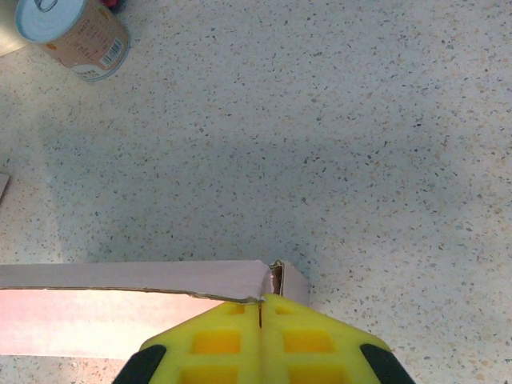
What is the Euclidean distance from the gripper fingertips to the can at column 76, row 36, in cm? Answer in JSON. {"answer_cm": 29.7}
